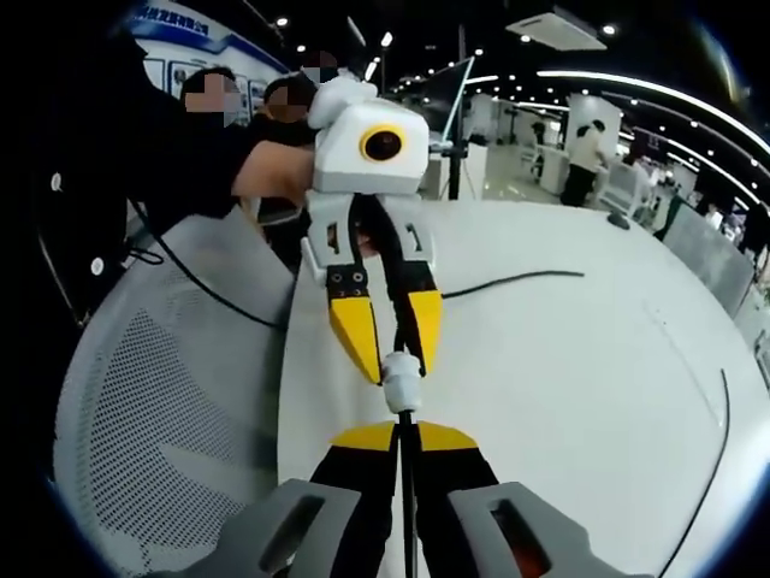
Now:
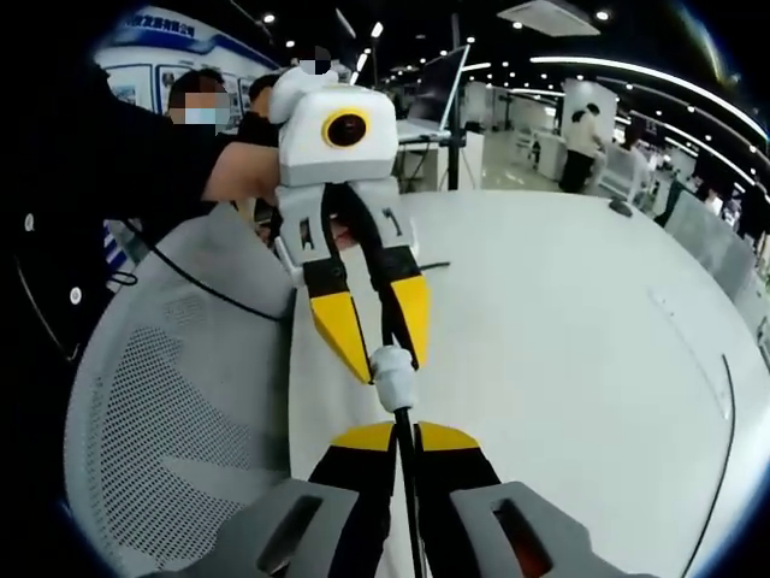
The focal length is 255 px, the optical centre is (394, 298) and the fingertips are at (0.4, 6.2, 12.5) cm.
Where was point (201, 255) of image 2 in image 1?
[203, 252]
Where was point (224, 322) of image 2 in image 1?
[220, 322]
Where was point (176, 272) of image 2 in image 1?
[177, 267]
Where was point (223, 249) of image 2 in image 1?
[225, 248]
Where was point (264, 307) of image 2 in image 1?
[259, 312]
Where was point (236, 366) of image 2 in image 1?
[230, 365]
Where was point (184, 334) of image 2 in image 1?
[182, 329]
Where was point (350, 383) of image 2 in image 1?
[359, 384]
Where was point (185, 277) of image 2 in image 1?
[186, 273]
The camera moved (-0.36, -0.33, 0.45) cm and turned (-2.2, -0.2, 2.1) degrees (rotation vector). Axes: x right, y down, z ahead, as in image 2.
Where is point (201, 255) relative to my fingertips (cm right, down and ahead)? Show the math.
Match in image 1: (203, 252)
Lens distortion: too large to triangulate
Depth by eye ≈ 20.2 cm
Right of the camera ≈ -19.6 cm
Down from the camera ≈ -4.3 cm
Offset = (right, down, depth) - fingertips = (-19.6, -4.3, 20.2) - (0.4, 6.2, 12.5) = (-20.0, -10.5, 7.7) cm
Between the fingers? no
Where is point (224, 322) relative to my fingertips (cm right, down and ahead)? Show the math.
Match in image 1: (220, 322)
Lens distortion: too large to triangulate
Depth by eye ≈ 20.7 cm
Right of the camera ≈ -16.5 cm
Down from the camera ≈ 2.3 cm
Offset = (right, down, depth) - fingertips = (-16.5, 2.3, 20.7) - (0.4, 6.2, 12.5) = (-16.9, -3.9, 8.2) cm
Between the fingers? no
